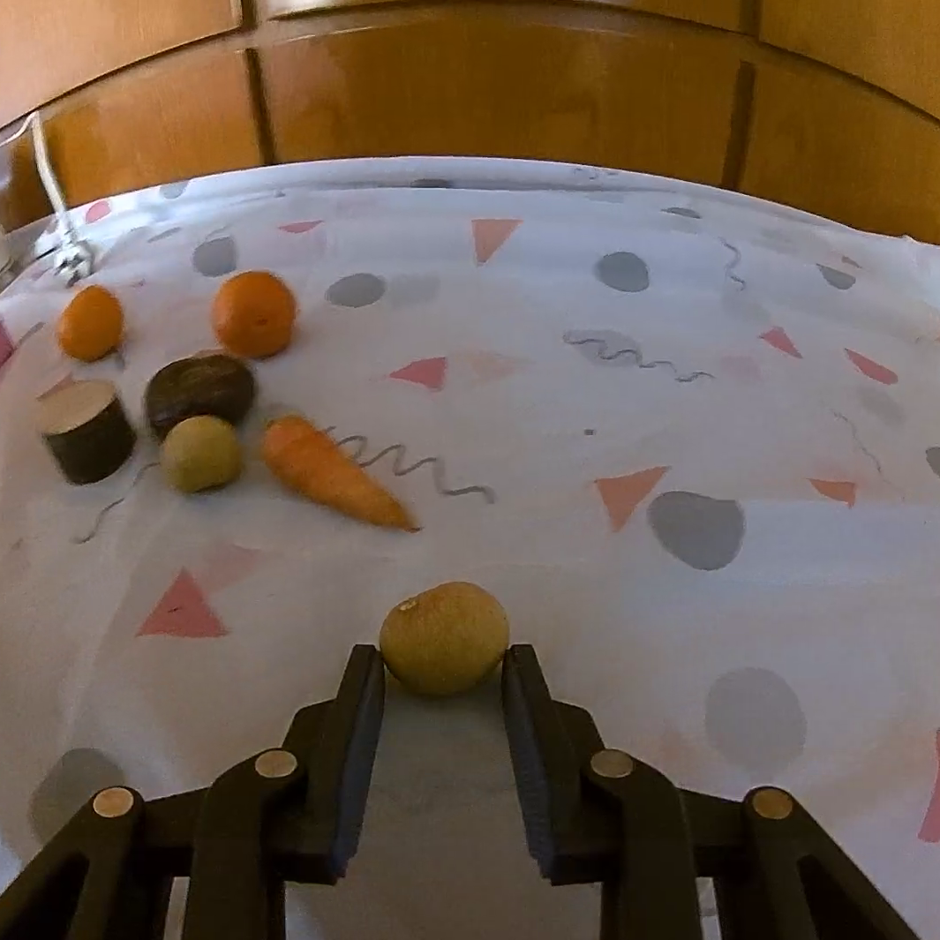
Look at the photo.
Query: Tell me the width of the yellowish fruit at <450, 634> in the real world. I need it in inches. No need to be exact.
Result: The estimated width of the yellowish fruit at <450, 634> is 1in.
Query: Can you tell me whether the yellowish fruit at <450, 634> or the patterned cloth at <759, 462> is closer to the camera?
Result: When the yellowish fruit at <450, 634> and the patterned cloth at <759, 462> are compared by distance to the camera, the closer is the yellowish fruit.
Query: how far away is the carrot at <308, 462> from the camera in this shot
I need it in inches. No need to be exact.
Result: The carrot at <308, 462> is at a depth of 6in.
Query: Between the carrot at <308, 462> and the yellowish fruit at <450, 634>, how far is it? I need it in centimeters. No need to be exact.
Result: Taking depth into account, the yellowish fruit at <450, 634> and the carrot at <308, 462> are 7cm apart.
